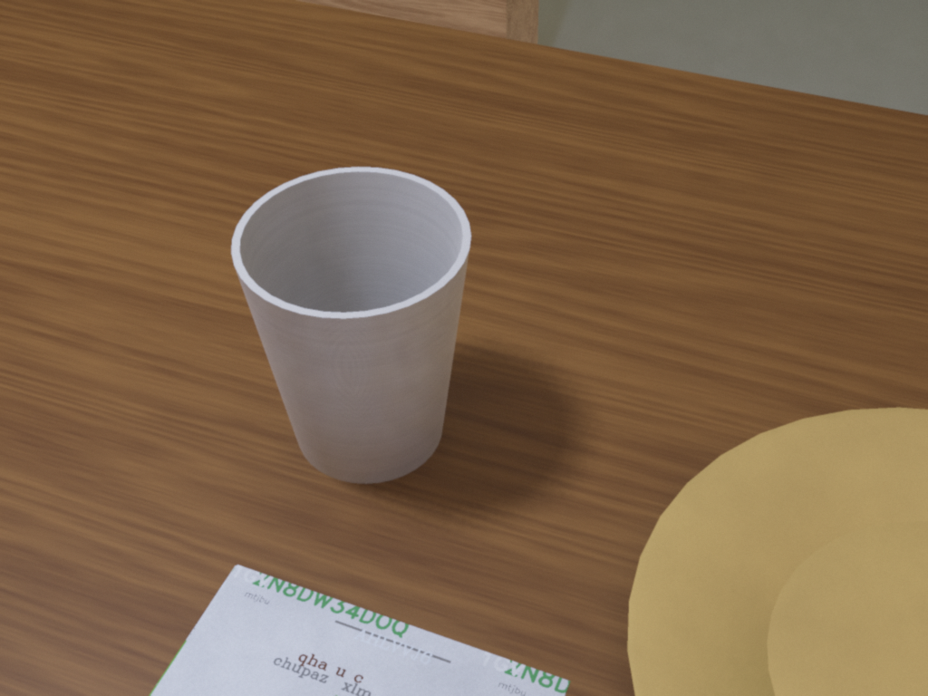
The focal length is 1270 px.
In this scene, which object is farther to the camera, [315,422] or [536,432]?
[536,432]

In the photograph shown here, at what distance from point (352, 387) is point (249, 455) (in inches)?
3.34

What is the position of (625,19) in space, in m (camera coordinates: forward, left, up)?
(2.569, -0.326, 0.663)

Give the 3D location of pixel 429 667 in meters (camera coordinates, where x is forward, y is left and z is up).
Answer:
(0.439, 0.012, -0.110)

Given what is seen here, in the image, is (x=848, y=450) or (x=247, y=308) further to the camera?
(x=247, y=308)

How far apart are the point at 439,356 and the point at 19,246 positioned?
0.266 meters

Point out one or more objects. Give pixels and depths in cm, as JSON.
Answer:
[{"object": "cup", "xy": [364, 361], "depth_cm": 45.6}]

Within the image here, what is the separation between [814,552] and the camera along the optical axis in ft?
1.590

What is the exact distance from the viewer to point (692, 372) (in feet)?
1.840

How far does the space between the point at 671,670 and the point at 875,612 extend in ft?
0.277

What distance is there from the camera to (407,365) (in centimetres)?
46.6

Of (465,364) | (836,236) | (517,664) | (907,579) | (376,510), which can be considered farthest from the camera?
(836,236)

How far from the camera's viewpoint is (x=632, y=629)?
0.448m

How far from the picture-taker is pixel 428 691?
432 millimetres

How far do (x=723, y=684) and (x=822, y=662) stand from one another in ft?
0.131

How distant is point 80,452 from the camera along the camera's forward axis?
532 mm

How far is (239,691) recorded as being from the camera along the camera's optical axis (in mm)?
433

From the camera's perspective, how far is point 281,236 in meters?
0.498
